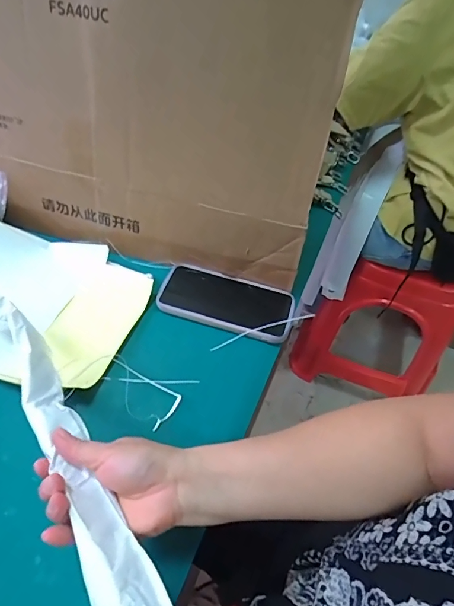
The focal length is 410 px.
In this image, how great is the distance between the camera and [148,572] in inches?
11.18

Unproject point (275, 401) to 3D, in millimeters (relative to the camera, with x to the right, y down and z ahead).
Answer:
(150, 302, 1256)

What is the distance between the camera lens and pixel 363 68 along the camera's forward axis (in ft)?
2.382

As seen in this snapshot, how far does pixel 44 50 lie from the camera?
18.41 inches

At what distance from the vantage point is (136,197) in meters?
0.531

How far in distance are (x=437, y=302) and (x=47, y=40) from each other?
36.08 inches

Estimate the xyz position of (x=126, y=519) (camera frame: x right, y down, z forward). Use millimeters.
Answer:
(-75, 161, 306)

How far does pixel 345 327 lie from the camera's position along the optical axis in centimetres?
149.7

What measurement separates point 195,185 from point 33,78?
8.86 inches

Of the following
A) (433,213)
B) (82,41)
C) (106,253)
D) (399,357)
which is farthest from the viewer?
(399,357)

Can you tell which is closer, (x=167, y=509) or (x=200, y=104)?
(x=167, y=509)

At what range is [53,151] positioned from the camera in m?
0.527

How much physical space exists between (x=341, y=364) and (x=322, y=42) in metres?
0.933

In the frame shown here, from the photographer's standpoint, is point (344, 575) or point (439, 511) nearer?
point (439, 511)

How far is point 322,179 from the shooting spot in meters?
0.732

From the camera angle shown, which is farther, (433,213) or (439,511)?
(433,213)

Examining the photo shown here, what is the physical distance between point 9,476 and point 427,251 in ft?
2.745

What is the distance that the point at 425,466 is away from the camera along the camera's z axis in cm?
31.2

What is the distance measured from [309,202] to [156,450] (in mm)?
309

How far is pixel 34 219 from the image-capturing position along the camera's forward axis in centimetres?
59.9

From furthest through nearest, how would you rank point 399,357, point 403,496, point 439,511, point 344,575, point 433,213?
1. point 399,357
2. point 433,213
3. point 403,496
4. point 344,575
5. point 439,511

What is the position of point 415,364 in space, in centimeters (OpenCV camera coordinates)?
(51.8, 16.9, 112.8)

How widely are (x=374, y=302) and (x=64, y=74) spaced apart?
0.832 metres
